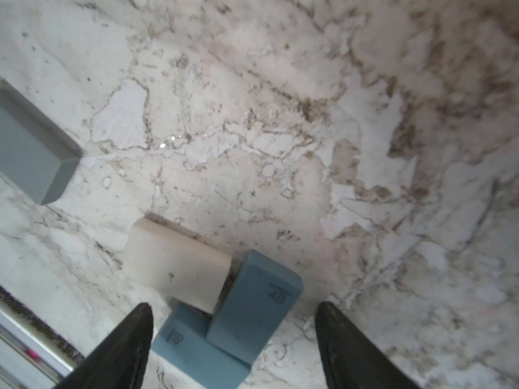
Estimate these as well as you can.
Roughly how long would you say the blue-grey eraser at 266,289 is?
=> ~46 millimetres
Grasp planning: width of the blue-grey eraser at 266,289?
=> ~25 millimetres
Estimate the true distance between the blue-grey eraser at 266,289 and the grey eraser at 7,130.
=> ~122 millimetres
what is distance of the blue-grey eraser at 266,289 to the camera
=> ~89 millimetres
